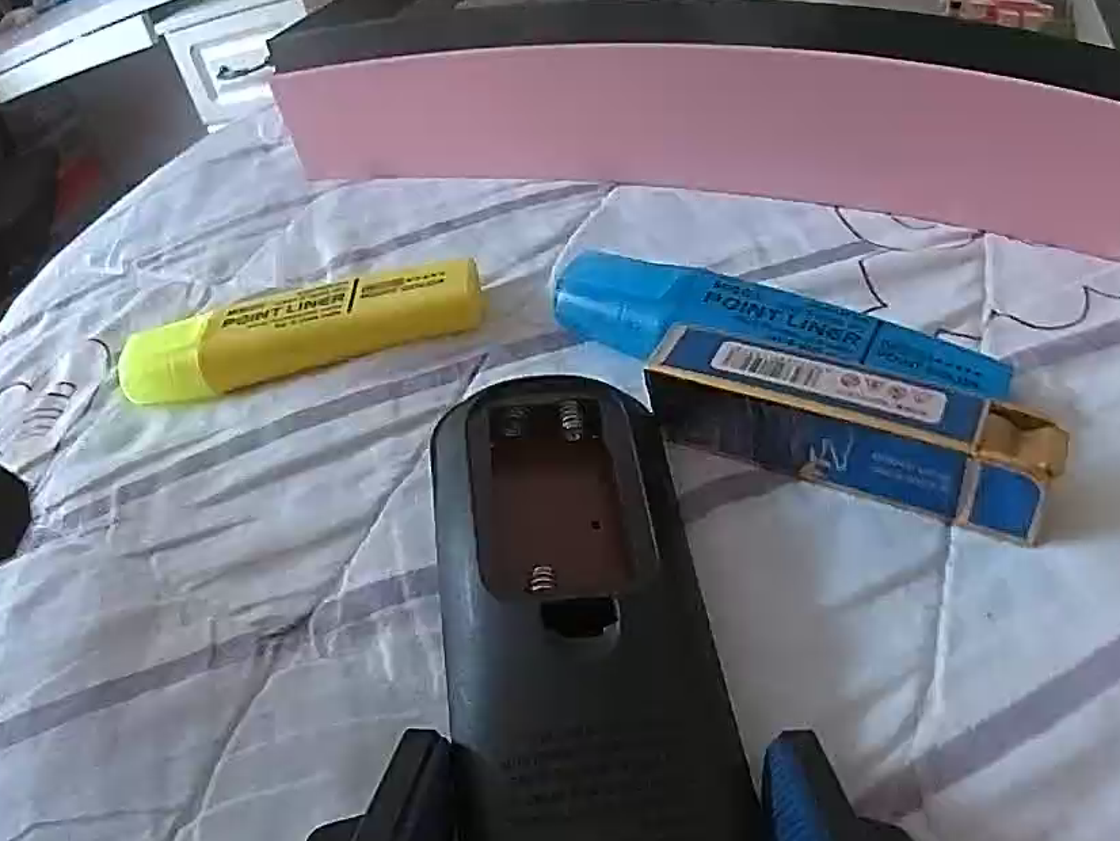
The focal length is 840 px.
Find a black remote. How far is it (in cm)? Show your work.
Position in the image: (593, 646)
Edges: (460, 839), (748, 768)
Size in pixels = √((748 - 460)² + (839 - 768)²) = 297 px
Real size ≈ 3.9 cm
Depth = focal length × real size / size in pixels = 840 × 3.9 / 297 = 11.0 cm
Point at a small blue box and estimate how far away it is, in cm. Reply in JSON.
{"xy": [864, 451], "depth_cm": 14.2}
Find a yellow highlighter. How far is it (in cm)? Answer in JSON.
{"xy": [308, 328], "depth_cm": 19.1}
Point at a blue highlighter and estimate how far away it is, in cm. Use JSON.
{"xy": [755, 315], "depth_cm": 15.8}
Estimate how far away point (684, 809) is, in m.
0.103
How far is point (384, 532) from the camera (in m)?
0.160
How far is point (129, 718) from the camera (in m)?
0.140
